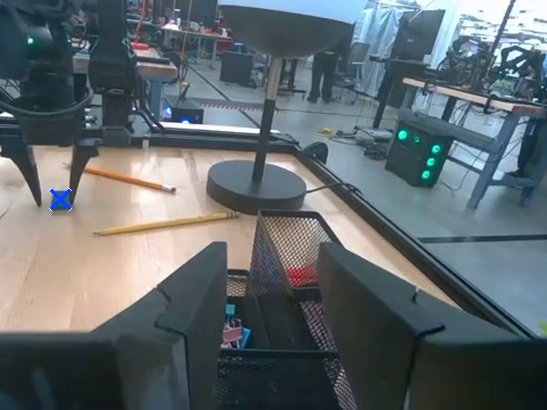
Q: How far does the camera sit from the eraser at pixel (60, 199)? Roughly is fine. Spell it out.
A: Forty-seven centimetres.
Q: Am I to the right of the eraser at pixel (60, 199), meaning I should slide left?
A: Yes.
